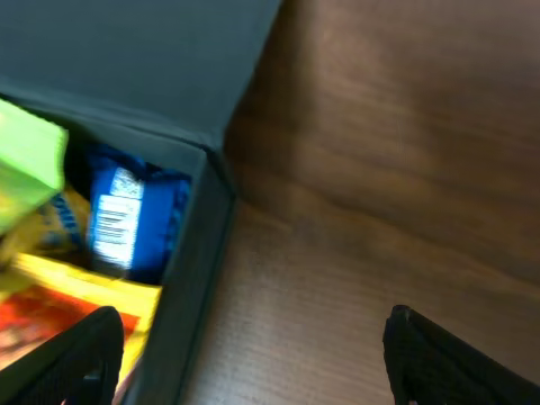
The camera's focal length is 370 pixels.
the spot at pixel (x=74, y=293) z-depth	12.1 centimeters.
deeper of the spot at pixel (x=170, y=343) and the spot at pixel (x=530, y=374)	The spot at pixel (x=530, y=374).
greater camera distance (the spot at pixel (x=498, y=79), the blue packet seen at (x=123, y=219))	The spot at pixel (x=498, y=79).
